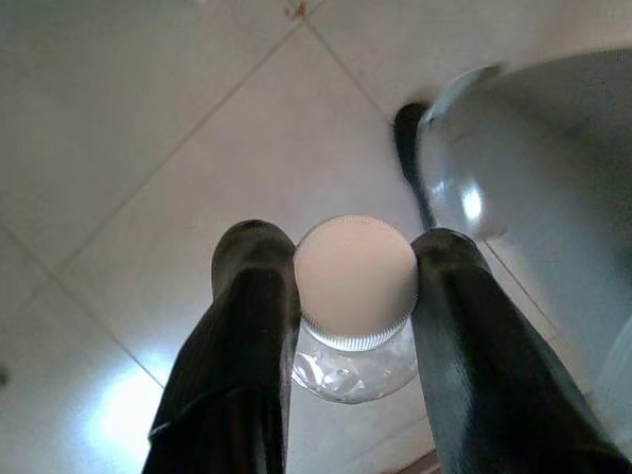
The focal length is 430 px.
Q1. Let me know the depth of the point at [92, 339].
A1. 29.1 inches

Q2. Does the gap between the lens and the point at [318, 280] exceed 5.4 inches? (yes/no)
A2. No

Q3. By how much does the camera's distance to the point at [293, 146] exceed its distance to the point at [526, 323]?
A3. 21.4 inches

Q4. What depth does the camera see the point at [338, 177] at?
A4. 24.3 inches

Q5. I want to know how far the point at [414, 269] is from the camera.
A5. 3.4 inches

Q6. Depth reading at the point at [136, 187]?
A6. 25.4 inches

Q7. What's the length of the vector from the point at [338, 177] to the point at [92, 339]?
A7. 19.7 inches

